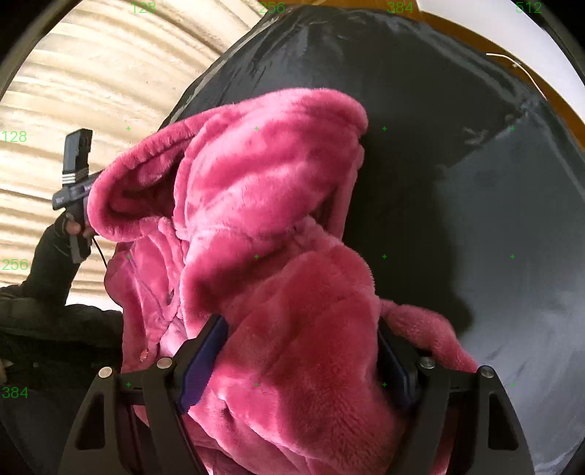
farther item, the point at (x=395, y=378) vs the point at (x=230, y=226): The point at (x=230, y=226)
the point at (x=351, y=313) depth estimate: 8.2 centimetres
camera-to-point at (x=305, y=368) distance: 7.4 centimetres
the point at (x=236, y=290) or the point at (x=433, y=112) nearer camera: The point at (x=236, y=290)
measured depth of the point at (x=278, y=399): 7.2 centimetres
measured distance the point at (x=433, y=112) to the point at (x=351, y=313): 17.2 centimetres
